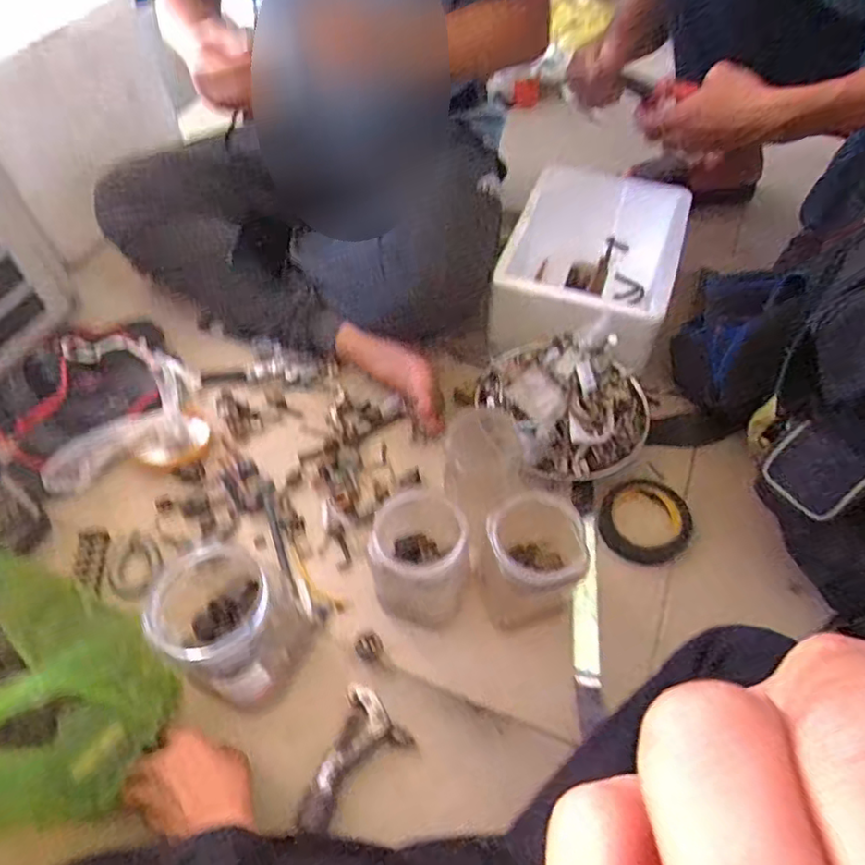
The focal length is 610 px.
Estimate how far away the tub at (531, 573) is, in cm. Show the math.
Endpoints: (528, 491), (528, 624)
True size ~ 14.1 cm
Size in pixels = 624 - 491 = 133 px
Depth = focal length * true size / size in pixels = 610 * 14.1 / 133 = 64.7 cm
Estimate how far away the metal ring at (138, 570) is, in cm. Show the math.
Endpoints: (135, 531), (135, 601)
True size ~ 8.2 cm
Size in pixels = 601 - 531 = 70 px
Depth = focal length * true size / size in pixels = 610 * 8.2 / 70 = 71.5 cm
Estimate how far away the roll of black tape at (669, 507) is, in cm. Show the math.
Endpoints: (596, 522), (692, 522)
True size ~ 11.4 cm
Size in pixels = 692 - 596 = 96 px
Depth = focal length * true size / size in pixels = 610 * 11.4 / 96 = 72.4 cm
